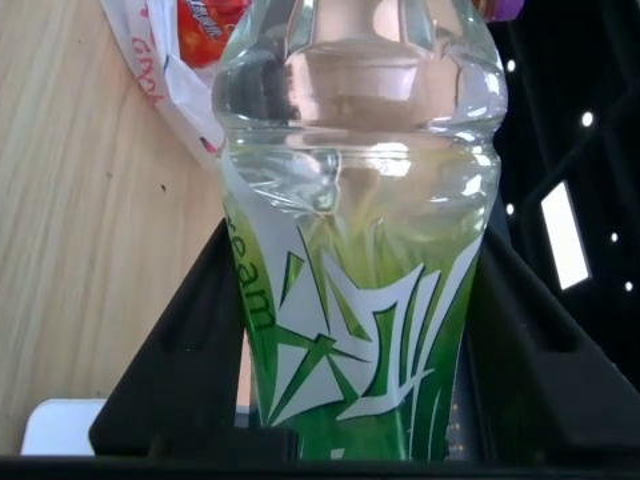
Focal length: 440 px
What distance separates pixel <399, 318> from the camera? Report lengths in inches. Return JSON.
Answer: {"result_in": 3.5}
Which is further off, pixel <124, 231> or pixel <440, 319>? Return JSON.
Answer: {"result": "pixel <124, 231>"}
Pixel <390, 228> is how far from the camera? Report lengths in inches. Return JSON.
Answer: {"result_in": 3.3}
